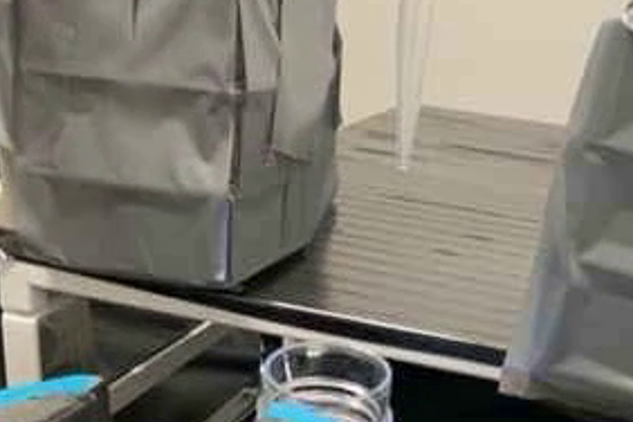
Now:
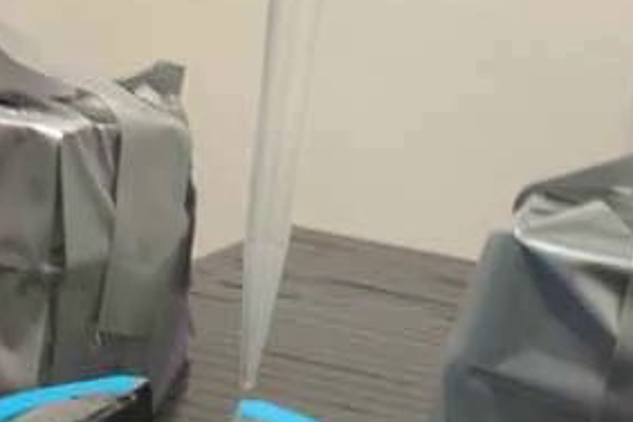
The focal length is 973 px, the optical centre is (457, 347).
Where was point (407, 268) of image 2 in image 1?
[522, 135]
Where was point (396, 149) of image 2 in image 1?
[509, 21]
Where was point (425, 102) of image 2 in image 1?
out of view
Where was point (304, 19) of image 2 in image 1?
out of view
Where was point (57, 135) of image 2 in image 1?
out of view
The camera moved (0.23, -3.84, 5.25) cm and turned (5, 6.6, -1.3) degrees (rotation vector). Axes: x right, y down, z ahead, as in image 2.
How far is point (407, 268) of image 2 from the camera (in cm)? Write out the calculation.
Same point in image 1: (522, 135)
Lens distortion: small
Corrected for the turn = (522, 135) rotated by (-5, -6.6, 1.3) degrees = (413, 223)
Shift in y = 223 - 268 = -45 px
Pixels from centre = 223 - 347 = -124 px
Depth = (focal length * move down - pixels from centre * move ahead) / shift = (973 * (-3.84) - (-124) * 5.25) / (-45) = (-3736.32 - (-651)) / (-45) = -3085.32 / (-45) = 68.6 cm
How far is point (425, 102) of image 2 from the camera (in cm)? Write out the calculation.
Same point in image 1: out of view, so can't triangulate
Depth ~ 72.1 cm
